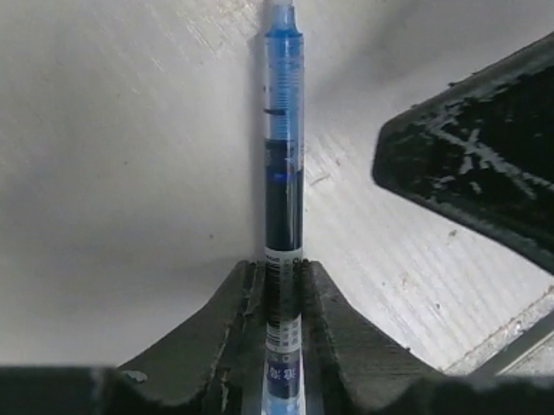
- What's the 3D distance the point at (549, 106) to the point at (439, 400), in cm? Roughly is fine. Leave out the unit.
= 6
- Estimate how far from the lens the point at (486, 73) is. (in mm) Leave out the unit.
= 88
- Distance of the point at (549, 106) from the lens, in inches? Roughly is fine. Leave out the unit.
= 3
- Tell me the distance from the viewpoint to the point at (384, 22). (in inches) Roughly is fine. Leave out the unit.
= 6
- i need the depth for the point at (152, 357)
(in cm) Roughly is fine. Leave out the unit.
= 8
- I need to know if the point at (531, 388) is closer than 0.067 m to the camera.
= yes
